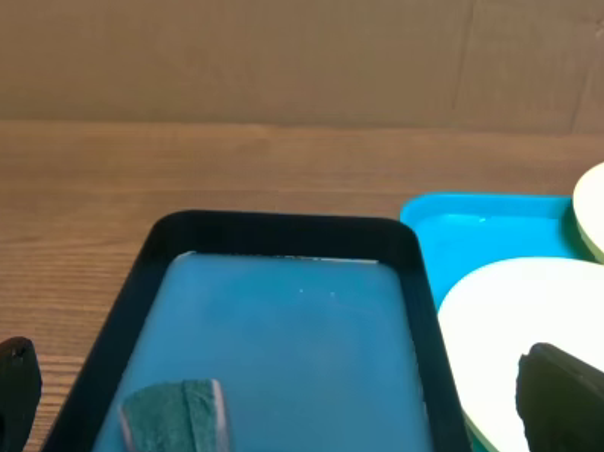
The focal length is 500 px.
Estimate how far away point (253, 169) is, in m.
0.51
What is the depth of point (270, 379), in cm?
28.3
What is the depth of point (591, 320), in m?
0.31
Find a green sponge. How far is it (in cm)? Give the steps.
Location: (172, 414)
Edges: (121, 427), (226, 420)
Size in pixels = √((226 - 121)² + (427 - 420)²) = 105 px
Real size ≈ 5.0 cm
Distance from the camera = focal length · real size / size in pixels = 500 · 5.0 / 105 = 23.8 cm
